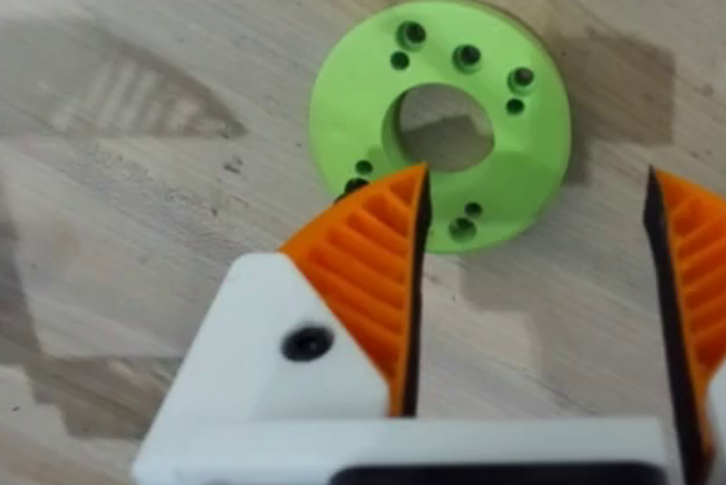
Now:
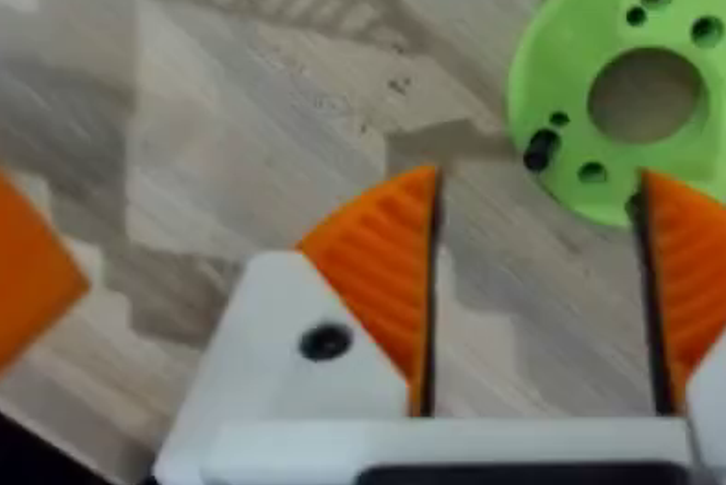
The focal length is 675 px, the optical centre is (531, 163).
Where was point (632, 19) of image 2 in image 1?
[398, 63]
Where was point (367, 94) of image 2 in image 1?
[208, 181]
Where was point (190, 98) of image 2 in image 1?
[60, 217]
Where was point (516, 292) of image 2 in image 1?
hidden
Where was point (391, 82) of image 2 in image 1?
[225, 165]
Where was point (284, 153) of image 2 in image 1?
[154, 249]
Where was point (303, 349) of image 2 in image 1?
on the gripper
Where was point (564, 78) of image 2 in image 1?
[357, 129]
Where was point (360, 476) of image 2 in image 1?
on the gripper
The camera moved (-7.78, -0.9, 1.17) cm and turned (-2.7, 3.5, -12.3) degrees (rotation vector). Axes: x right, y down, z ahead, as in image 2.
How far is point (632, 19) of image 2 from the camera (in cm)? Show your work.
Same point in image 1: (398, 63)
Lens distortion: small
With the camera's turn undone = (398, 63) rotated by (2.7, -3.5, 12.3) degrees = (382, -2)
Shift in x = 382 - 632 = -250 px
Pixels from centre = 382 - 531 = -149 px
Depth = (focal length · move right - pixels from centre · move ahead) / shift = (675 · (-7.78) - (-149) · 1.17) / (-250) = (-5251.5 - (-174.33)) / (-250) = -5077.17 / (-250) = 20.3 cm
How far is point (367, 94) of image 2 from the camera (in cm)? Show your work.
Same point in image 1: (208, 181)
Lens distortion: small
With the camera's turn undone = (208, 181) rotated by (2.7, -3.5, 12.3) degrees = (162, 73)
Shift in x = 162 - 367 = -205 px
Pixels from centre = 162 - 531 = -369 px
Depth = (focal length · move right - pixels from centre · move ahead) / shift = (675 · (-7.78) - (-369) · 1.17) / (-205) = (-5251.5 - (-431.73)) / (-205) = -4819.77 / (-205) = 23.5 cm
